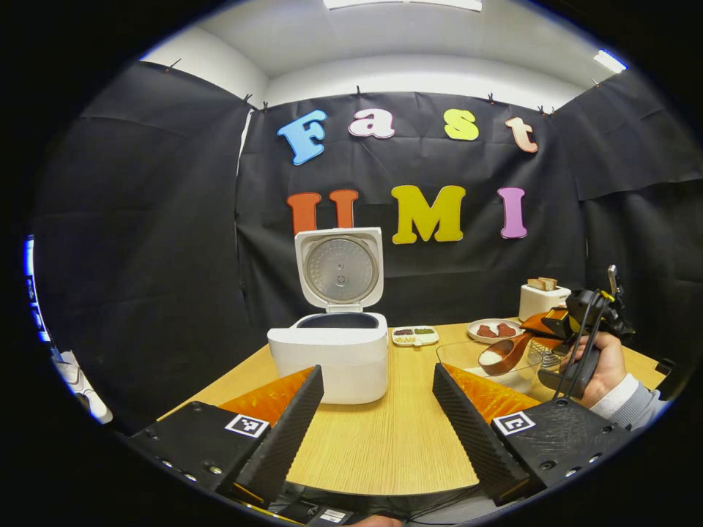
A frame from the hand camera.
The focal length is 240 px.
Prompt: In this picture, how far from the camera is pixel (337, 370)? Answer in a sentence.
Response: Its depth is about 342 mm.

Prompt: What's the depth to pixel (410, 394)? Tell me briefly.
Response: 385 mm, roughly.

Prompt: How far off is pixel (212, 296) from whoever took this picture? Tell me briefly.
Response: About 823 mm from the camera.

Prompt: Tell me the distance between pixel (337, 370) and pixel (273, 266). Tell me briefly.
Response: Roughly 744 mm in a straight line.

Prompt: Pixel (273, 266) is how far from the camera? Answer in a sentence.
Response: The camera is 991 mm from pixel (273, 266).

Prompt: Estimate the distance between the camera and pixel (258, 341). Tell me briefly.
Response: Depth: 1011 mm.

